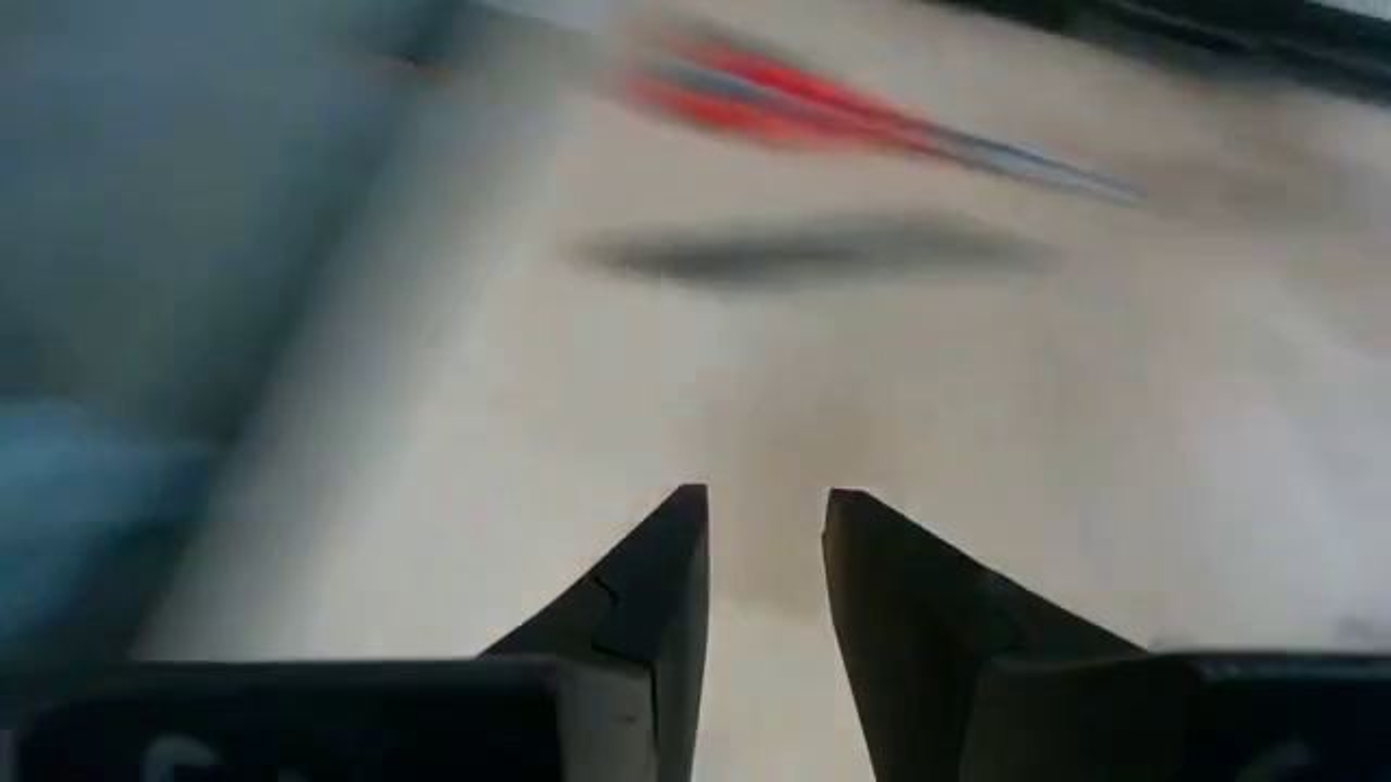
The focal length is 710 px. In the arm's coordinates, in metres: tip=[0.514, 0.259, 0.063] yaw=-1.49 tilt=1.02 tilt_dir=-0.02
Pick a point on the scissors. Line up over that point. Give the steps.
Scissors: pixel (826, 109)
Going straight down, the gripper lands at: (708, 645)
Offset right in the image ~ 0.049 m
Offset up in the image ~ 0.221 m
Image right, in the arm's axes = (cos(yaw), sin(yaw)) = (cos(-1.49), sin(-1.49)) = (0.081, -0.997)
Image up, in the arm's axes = (-sin(yaw), cos(yaw)) = (0.997, 0.081)
Move = offset right * image right + offset up * image up = 0.049 * (0.081, -0.997) + 0.221 * (0.997, 0.081) = (0.224, -0.031) m
Target = tip + move = (0.514, 0.259) + (0.224, -0.031) = (0.738, 0.228) m
Length of the move = sqrt(0.224**2 + (-0.031)**2) = 0.226 m
Lined up before the move (within 0.02 m)? 0.226 >= 0.02, so no
